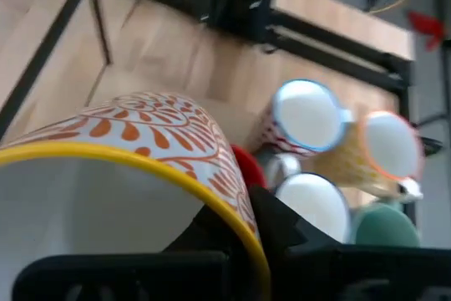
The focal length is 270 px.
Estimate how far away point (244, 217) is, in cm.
6.8
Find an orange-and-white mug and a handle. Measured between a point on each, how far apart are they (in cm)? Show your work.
Orange-and-white mug: at (377, 160), depth ≈ 30.9 cm
Handle: at (284, 162), depth ≈ 27.8 cm
Offset in the image plane ≈ 11.5 cm
Depth offset = 30.9 - 27.8 = 3.1 cm
Straight-line distance = sqrt(offset in the image plane^2 + depth offset^2) = sqrt(11.5^2 + 3.1^2) = 11.9 cm
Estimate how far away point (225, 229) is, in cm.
6.8
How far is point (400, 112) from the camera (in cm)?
55.0
